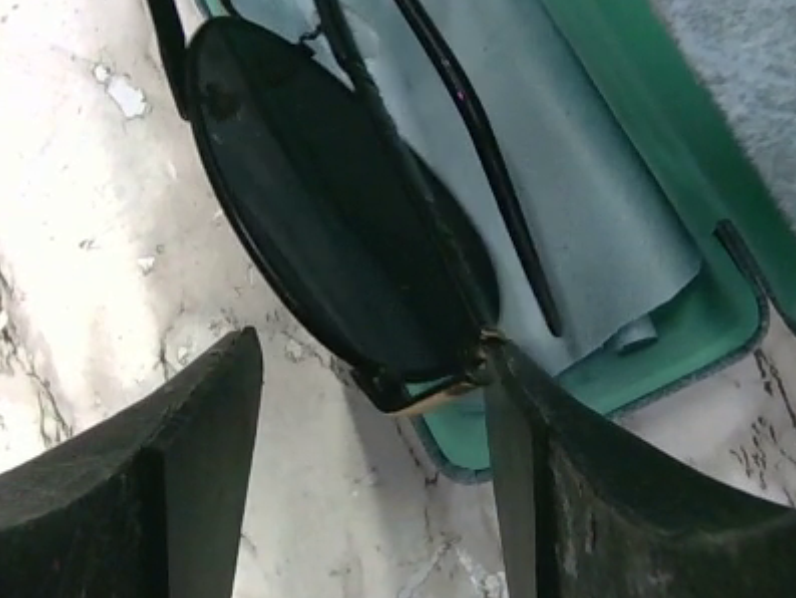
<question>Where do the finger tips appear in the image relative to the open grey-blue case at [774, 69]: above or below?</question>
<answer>below</answer>
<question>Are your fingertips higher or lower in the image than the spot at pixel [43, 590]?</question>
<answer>higher</answer>
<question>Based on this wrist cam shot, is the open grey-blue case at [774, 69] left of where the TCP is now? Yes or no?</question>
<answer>no</answer>
